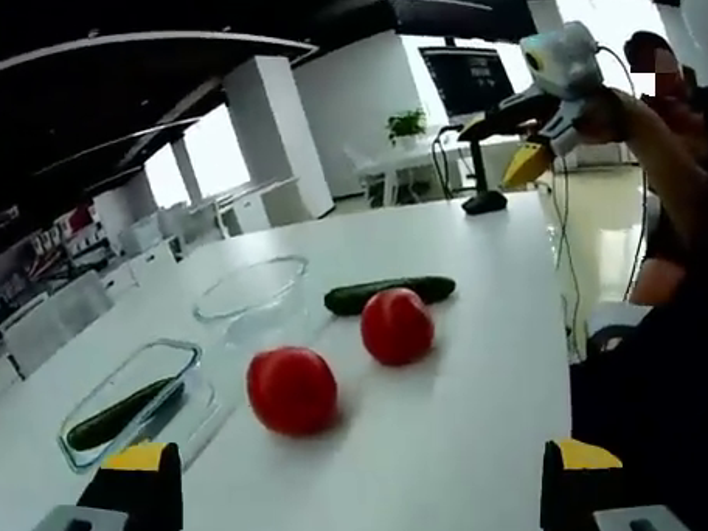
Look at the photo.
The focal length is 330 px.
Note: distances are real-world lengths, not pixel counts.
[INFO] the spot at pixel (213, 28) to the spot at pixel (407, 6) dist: 3.08 m
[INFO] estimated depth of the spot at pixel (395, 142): 2.69 m
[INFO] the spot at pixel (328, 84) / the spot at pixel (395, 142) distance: 2.55 m
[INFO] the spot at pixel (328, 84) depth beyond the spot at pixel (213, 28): 1.95 m
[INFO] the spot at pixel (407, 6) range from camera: 0.59 m
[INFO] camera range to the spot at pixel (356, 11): 3.26 m
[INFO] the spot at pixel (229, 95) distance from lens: 3.91 m
